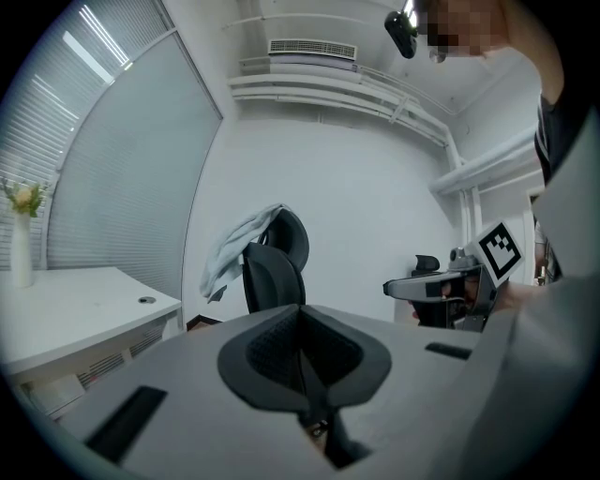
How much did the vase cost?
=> Can't tell from the photo.
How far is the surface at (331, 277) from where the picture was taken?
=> around 1.39 m
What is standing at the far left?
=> A white vase with flowers.
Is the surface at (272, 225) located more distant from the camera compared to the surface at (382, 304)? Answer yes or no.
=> no
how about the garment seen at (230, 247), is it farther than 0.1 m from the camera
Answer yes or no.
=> yes
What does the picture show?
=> A fisheye view of a white-walled office with a dark chair, a white desk, and a person partly visible on the right beside a device bearing a black-and-white square marker.
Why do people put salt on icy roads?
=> Salt lowers the freezing point of water, which helps the ice melt.
